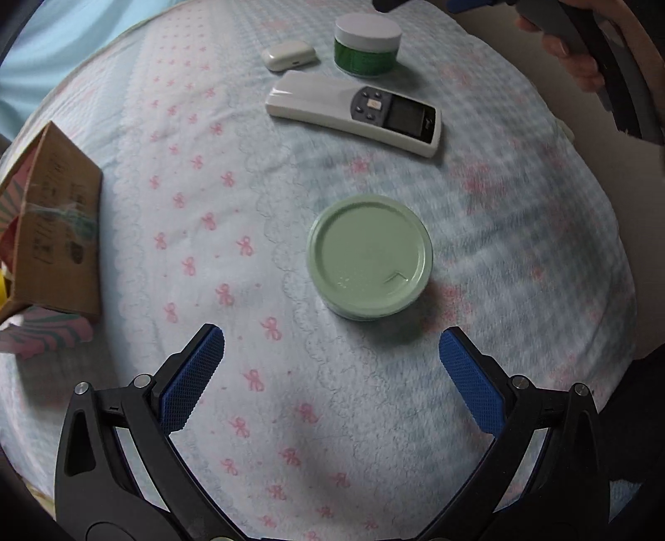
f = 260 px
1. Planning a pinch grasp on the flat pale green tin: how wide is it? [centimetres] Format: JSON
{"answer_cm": 7.1}
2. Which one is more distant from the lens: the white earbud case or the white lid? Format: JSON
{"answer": "white earbud case"}
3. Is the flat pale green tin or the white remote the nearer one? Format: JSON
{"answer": "flat pale green tin"}
